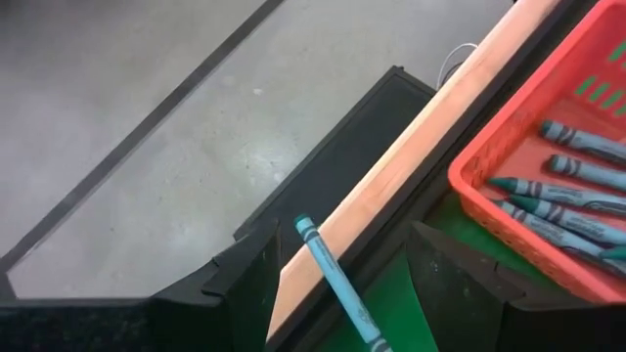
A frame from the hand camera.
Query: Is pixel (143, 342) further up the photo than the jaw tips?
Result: No.
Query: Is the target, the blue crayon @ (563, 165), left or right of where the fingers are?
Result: Right.
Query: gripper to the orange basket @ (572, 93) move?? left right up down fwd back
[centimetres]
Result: Right: 13.1cm, up: 4.1cm, forward: 8.2cm.
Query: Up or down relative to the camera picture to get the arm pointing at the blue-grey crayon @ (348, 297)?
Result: Down.
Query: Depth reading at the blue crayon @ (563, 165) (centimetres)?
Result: 16.1cm.
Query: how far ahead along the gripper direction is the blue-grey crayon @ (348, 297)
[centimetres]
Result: 2.7cm.
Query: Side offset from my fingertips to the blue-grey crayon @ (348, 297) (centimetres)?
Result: Right: 0.6cm.
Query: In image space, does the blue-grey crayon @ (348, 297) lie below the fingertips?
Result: Yes.
